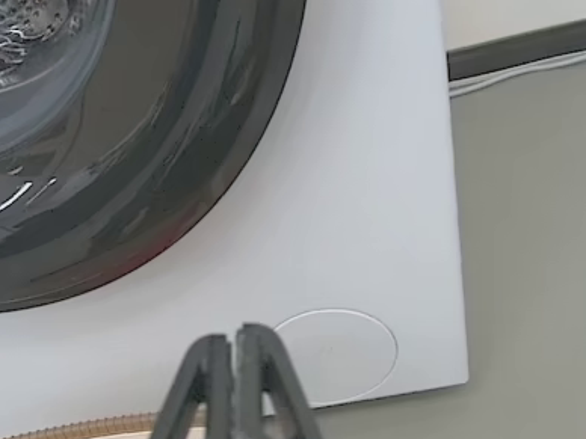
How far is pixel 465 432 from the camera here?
1.984ft

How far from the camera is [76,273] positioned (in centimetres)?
49.3

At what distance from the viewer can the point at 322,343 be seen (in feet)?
2.039

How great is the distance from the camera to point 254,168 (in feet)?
1.698

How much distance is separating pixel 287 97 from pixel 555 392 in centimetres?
33.5

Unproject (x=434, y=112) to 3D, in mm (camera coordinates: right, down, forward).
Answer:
(93, -71, 517)

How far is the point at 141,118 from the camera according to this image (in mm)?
447

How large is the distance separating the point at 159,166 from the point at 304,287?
176 mm

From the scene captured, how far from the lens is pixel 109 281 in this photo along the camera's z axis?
0.505m

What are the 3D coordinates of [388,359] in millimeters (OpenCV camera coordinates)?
(81, 119, 634)

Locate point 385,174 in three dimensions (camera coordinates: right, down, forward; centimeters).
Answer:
(6.4, -3.1, 54.0)

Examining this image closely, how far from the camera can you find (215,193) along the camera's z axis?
0.478 m

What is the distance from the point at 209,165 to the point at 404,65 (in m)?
0.141

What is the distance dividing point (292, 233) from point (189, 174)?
0.116 meters

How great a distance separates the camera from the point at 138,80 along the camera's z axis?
17.20 inches

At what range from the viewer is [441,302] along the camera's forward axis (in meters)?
0.618
